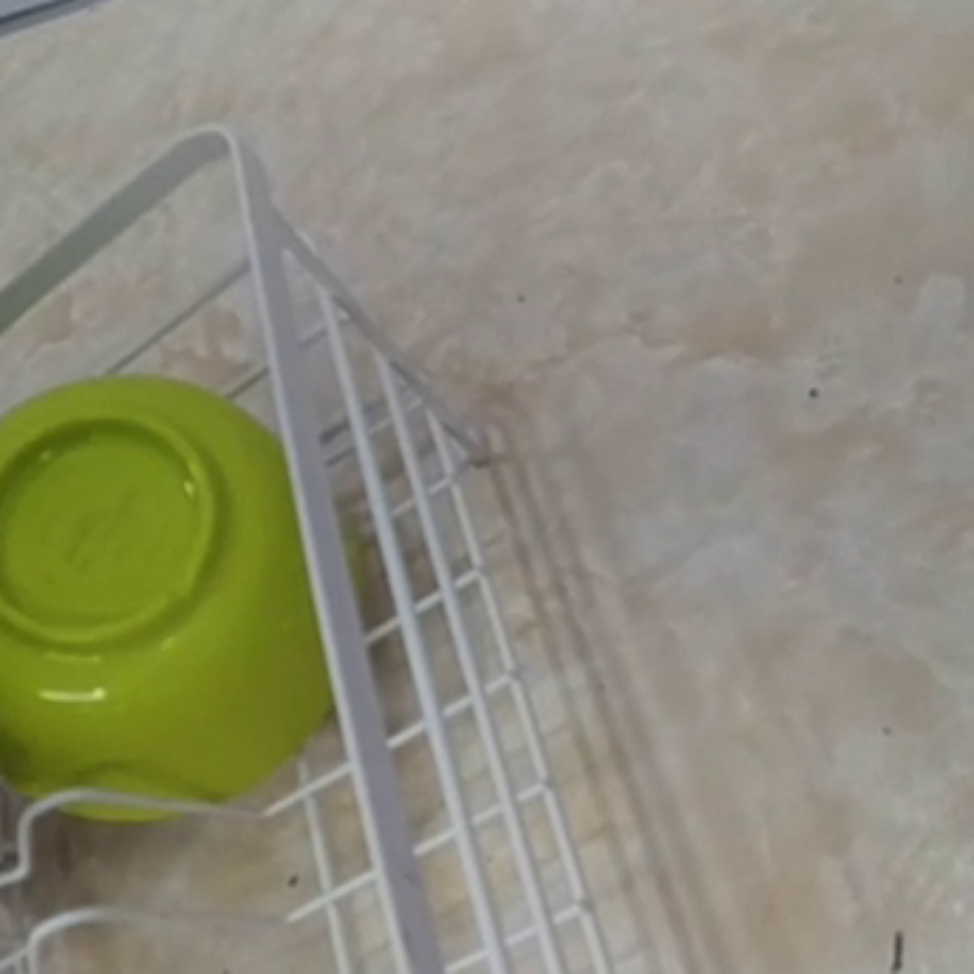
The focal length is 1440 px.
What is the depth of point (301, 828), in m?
0.376
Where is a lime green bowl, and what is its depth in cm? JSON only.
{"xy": [117, 610], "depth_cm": 30.9}
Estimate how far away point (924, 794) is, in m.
0.291
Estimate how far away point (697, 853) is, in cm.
31.2
